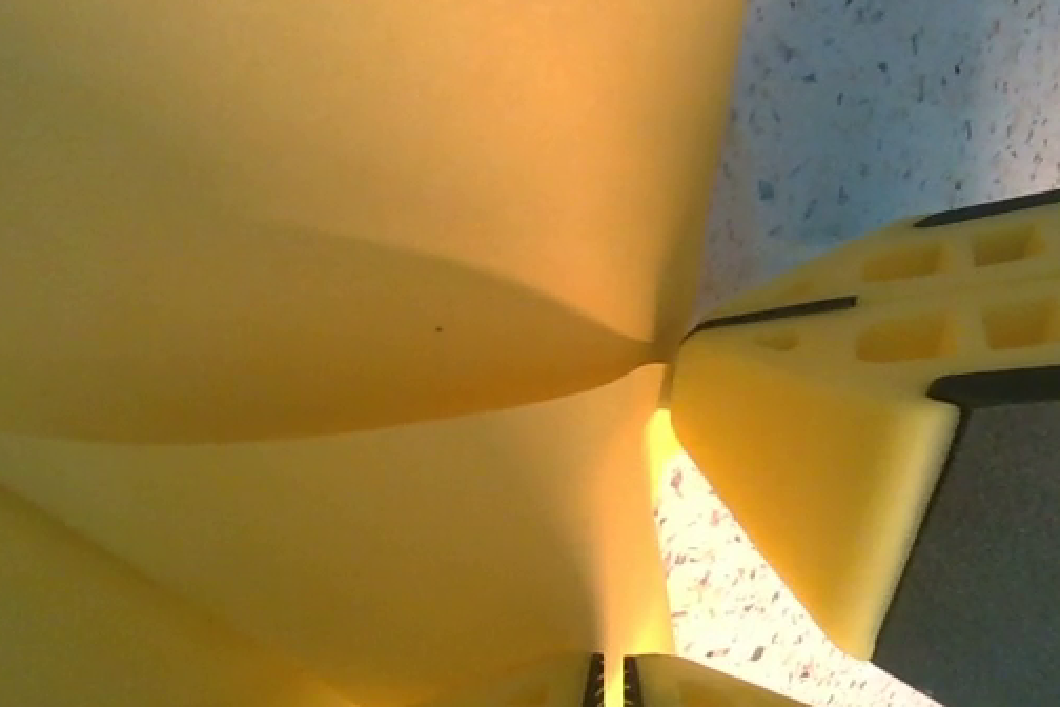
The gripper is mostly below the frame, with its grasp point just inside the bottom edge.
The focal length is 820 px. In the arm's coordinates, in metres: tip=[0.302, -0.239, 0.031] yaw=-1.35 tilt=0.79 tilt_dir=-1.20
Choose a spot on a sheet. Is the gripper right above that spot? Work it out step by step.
Sheet: pixel (310, 205)
Going straight down, the gripper lands at: (540, 638)
Error right in the image ≈ -0.020 m
Error up in the image ≈ 0.055 m
Image right, in the arm's axes = (cos(yaw), sin(yaw)) = (cos(-1.35), sin(-1.35)) = (0.219, -0.976)
Image up, in the arm's axes = (-sin(yaw), cos(yaw)) = (0.976, 0.219)
Move = error right * image right + error up * image up = -0.020 * (0.219, -0.976) + 0.055 * (0.976, 0.219) = (0.049, 0.032) m
Target = tip + move = (0.302, -0.239) + (0.049, 0.032) = (0.351, -0.207) m
Length of the move = sqrt(0.049^2 + 0.032^2) = 0.059 m
Lined up (within 0.02 m)? 0.059 >= 0.02, so no
